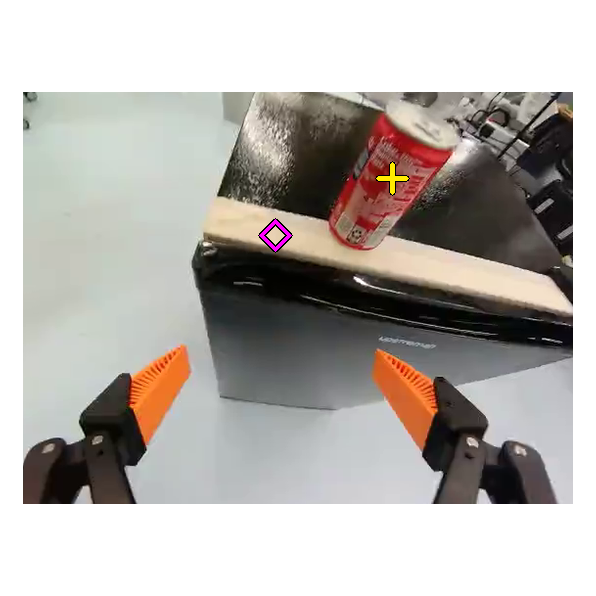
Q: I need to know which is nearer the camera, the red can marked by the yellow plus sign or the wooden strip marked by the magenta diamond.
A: the red can
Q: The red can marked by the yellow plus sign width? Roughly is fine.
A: 5 cm
